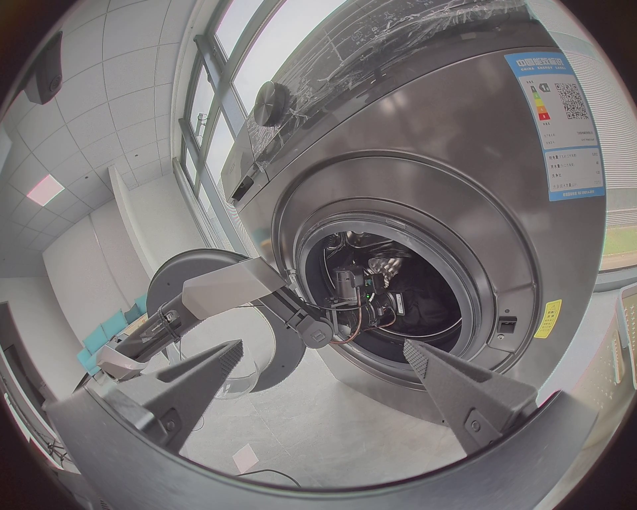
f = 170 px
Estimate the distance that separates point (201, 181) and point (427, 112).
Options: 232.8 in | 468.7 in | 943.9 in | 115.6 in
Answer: 115.6 in
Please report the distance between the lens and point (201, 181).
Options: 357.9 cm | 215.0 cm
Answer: 215.0 cm
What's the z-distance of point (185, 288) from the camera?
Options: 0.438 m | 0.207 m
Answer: 0.207 m
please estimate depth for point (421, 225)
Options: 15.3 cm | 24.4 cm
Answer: 15.3 cm
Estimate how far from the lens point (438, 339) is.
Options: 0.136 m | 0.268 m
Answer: 0.268 m
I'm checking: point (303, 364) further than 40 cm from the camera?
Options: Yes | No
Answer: Yes
